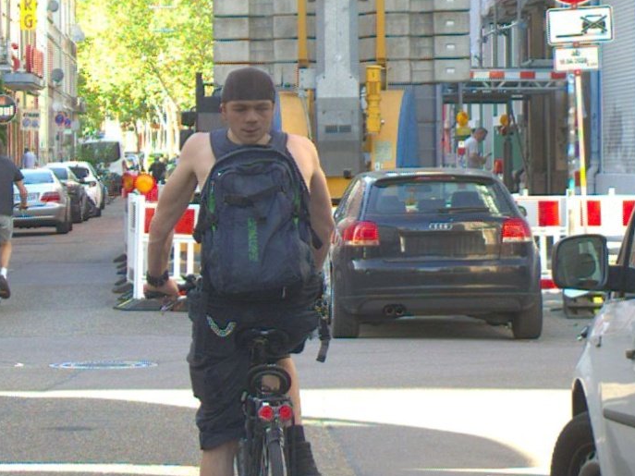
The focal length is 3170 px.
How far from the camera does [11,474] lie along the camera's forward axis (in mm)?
14883

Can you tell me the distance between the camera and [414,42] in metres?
39.2

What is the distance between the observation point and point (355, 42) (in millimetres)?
37327

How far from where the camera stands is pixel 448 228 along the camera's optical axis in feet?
84.6

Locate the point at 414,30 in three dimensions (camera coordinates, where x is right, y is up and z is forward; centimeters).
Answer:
(120, 254, 3914)

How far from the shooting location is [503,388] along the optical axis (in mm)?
20088

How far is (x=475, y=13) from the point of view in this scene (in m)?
39.3

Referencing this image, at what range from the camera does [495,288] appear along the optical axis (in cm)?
2593

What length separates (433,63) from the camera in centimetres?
3936

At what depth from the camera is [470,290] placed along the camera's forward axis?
85.1 ft
